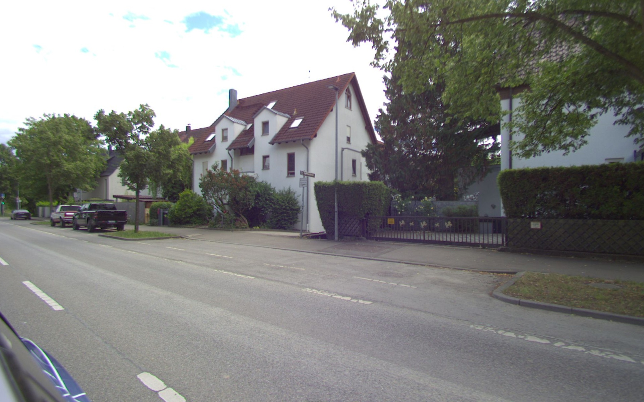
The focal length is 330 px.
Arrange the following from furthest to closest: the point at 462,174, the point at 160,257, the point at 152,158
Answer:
1. the point at 462,174
2. the point at 152,158
3. the point at 160,257

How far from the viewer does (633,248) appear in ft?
26.1

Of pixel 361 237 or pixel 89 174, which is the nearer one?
pixel 361 237

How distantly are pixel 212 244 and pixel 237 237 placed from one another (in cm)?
200

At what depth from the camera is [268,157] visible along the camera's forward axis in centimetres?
2419

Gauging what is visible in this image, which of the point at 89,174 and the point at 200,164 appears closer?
the point at 200,164

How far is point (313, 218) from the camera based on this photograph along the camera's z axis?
22.1 meters

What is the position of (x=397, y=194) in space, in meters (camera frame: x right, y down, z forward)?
(4.40, -0.30, 18.37)

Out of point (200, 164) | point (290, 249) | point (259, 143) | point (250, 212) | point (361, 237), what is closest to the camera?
point (290, 249)

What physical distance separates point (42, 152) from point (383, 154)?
3194 cm

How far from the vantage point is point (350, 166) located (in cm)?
2567

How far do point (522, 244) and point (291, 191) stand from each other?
50.0 feet

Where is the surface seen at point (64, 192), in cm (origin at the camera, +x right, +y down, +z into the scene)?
(-3495, -104, 4634)

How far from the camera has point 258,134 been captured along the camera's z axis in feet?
80.3

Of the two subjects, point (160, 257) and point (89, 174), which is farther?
point (89, 174)

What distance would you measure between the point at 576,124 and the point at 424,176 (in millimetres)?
10923

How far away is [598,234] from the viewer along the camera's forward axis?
8.41 meters

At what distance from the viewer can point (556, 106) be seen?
8171 millimetres

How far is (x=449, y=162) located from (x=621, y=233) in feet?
34.6

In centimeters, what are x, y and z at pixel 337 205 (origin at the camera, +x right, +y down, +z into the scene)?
(83, 23, 1354)

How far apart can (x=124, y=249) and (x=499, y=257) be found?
1262 centimetres

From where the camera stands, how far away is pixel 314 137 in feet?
71.7

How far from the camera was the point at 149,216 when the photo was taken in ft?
85.6
